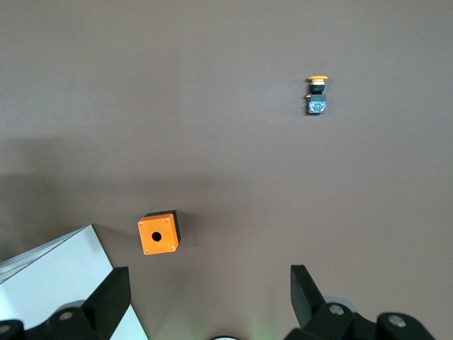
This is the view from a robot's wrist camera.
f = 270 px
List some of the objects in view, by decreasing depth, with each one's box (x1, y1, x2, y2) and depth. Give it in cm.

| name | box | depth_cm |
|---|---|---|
| orange and black box | [137, 210, 180, 255] | 59.3 |
| small blue toy figure | [306, 75, 328, 115] | 57.3 |

